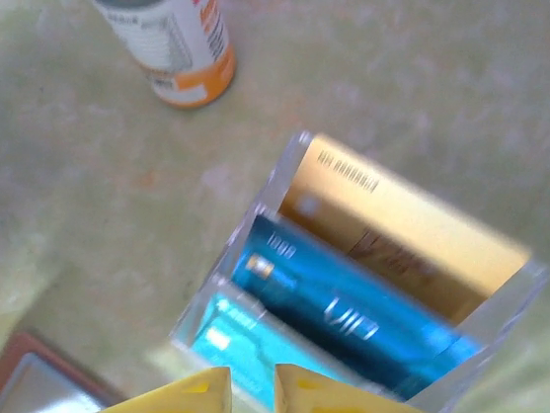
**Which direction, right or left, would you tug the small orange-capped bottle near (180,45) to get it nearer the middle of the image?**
Right.

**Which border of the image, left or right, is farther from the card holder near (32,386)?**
Right.

